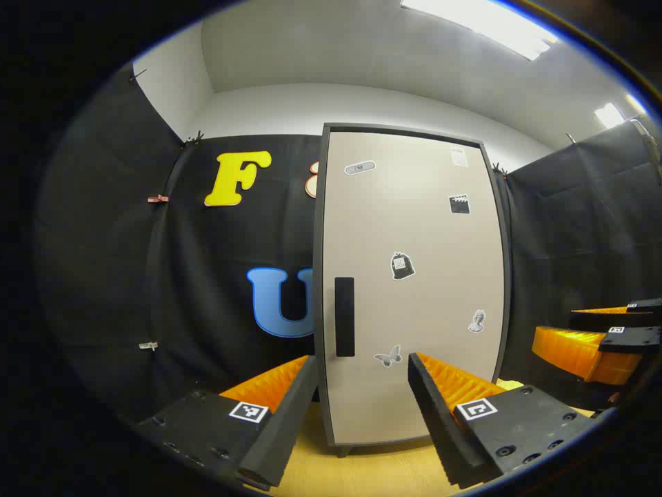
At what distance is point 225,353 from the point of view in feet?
2.025

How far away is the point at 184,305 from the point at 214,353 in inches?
8.49

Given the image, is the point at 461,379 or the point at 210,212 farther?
the point at 210,212

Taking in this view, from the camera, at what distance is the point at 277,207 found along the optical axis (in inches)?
27.55

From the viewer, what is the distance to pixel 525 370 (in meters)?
0.290

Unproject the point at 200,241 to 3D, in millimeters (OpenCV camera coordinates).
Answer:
(-471, -30, 693)

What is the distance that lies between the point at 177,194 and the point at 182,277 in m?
0.384

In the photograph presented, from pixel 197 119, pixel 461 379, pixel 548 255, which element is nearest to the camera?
pixel 461 379

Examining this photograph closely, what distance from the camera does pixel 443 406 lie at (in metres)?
0.066

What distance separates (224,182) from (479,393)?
0.902 meters

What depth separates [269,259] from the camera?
0.679 m

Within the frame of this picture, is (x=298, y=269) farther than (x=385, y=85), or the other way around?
(x=385, y=85)

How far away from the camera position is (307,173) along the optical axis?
708 mm

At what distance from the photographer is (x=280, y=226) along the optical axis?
2.275 ft

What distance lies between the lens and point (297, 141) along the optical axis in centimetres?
74.0

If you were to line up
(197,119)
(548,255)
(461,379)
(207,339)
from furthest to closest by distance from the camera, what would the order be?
(197,119), (207,339), (548,255), (461,379)

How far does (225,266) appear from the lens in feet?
2.219

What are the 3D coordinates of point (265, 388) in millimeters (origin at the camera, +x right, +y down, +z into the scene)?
(-39, 87, 95)

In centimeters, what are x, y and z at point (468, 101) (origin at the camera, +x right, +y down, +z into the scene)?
(87.6, -114.5, 94.7)

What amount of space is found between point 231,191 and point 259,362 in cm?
68.0

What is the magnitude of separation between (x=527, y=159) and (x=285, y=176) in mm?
1523

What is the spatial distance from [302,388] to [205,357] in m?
0.755
